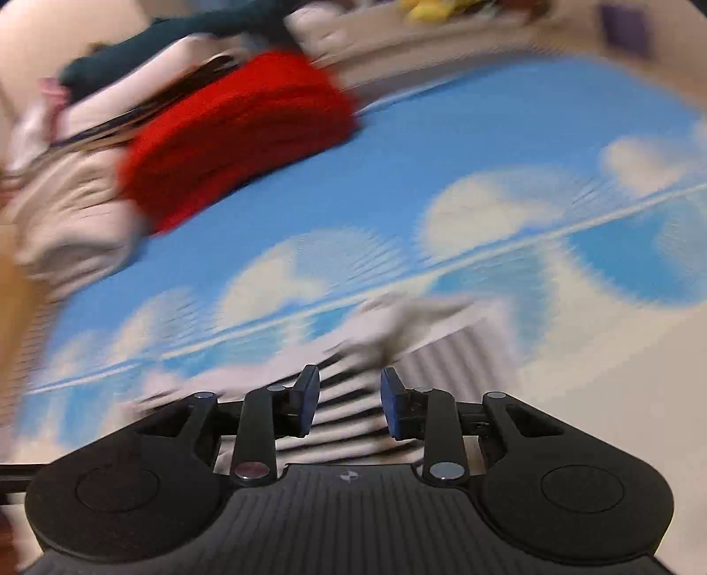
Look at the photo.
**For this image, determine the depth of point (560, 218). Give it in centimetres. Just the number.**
35.9

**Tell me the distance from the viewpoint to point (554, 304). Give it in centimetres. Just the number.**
29.5

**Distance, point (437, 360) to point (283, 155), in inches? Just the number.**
24.1

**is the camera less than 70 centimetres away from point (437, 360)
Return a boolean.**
True

